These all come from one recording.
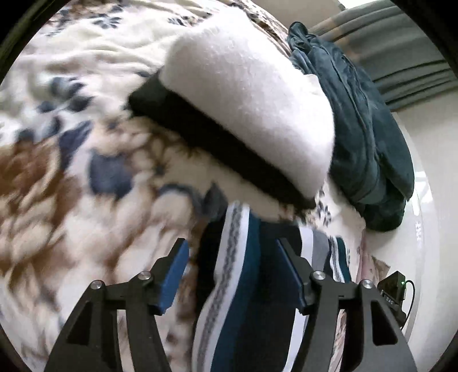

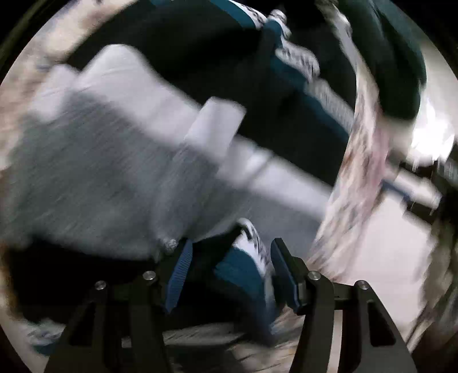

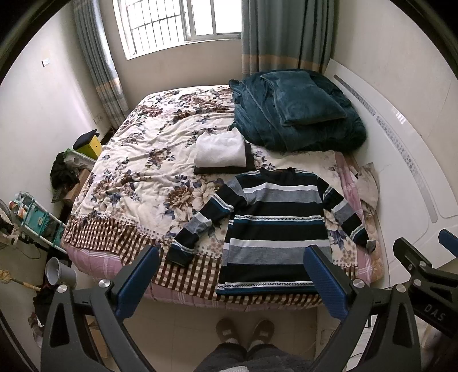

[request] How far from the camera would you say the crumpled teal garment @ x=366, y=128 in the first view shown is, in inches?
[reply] 12.3 inches.
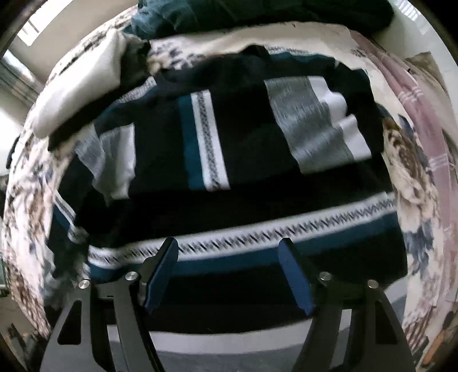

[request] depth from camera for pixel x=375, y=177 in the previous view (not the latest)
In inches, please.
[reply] 32.3 inches.
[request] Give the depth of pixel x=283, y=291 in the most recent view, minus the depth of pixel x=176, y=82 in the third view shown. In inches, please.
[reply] -58.7 inches.
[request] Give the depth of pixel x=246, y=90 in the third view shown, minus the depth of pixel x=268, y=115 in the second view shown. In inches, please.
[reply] 36.8 inches.
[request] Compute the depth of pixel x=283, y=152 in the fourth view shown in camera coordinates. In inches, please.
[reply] 7.1 inches.
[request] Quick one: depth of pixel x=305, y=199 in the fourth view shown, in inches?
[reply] 6.9 inches.
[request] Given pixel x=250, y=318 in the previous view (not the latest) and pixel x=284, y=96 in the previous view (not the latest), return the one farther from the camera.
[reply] Pixel x=250, y=318 in the previous view (not the latest).
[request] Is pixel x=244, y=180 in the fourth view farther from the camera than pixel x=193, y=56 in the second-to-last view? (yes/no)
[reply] No.
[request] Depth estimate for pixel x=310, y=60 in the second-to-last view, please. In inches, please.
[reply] 42.7 inches.
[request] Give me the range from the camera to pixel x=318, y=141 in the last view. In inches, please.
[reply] 6.8 inches.
